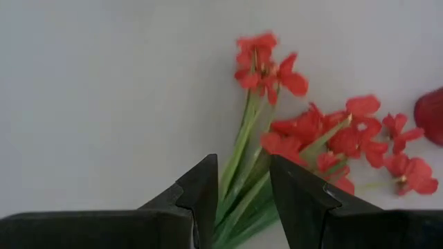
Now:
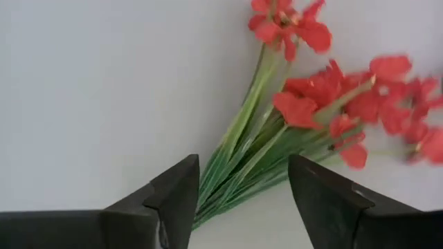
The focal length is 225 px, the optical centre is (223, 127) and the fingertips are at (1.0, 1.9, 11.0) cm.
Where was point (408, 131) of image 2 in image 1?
[391, 163]
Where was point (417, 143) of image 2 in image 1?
[402, 175]
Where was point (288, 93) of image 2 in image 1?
[274, 133]
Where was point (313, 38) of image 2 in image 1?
[291, 84]
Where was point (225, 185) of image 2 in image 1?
[220, 227]
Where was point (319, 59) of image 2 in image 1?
[299, 103]
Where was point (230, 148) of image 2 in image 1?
[224, 188]
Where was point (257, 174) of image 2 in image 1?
[252, 214]
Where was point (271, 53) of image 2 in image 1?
[256, 97]
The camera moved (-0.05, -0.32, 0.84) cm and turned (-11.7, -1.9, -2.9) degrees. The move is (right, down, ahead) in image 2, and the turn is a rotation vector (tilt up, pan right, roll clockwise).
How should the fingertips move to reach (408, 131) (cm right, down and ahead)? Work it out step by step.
In image 1: (391, 163)
Lens distortion: small
Corrected for the turn = (391, 163) rotated by (11.7, 1.9, 2.9) degrees = (399, 126)
Disparity in x = 399 − 408 = -9 px, too small to triangulate
Estimated depth ≈ 17.5 cm
Right of the camera ≈ 14.6 cm
Down from the camera ≈ 0.3 cm
Offset = (right, down, depth) − fingertips = (14.6, 0.3, 17.5) − (1.0, 1.9, 11.0) = (13.6, -1.6, 6.5) cm
Is that point where the fingertips would close? no
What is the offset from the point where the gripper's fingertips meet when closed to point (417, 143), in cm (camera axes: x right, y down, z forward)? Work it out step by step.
In image 1: (402, 175)
Lens distortion: small
Corrected for the turn = (402, 175) rotated by (11.7, 1.9, 2.9) degrees = (408, 138)
Disparity in x = 408 − 417 = -9 px, too small to triangulate
Estimated depth ≈ 17.1 cm
Right of the camera ≈ 14.9 cm
Down from the camera ≈ 1.3 cm
Offset = (right, down, depth) − fingertips = (14.9, 1.3, 17.1) − (1.0, 1.9, 11.0) = (13.9, -0.6, 6.1) cm
Is that point where the fingertips would close? no
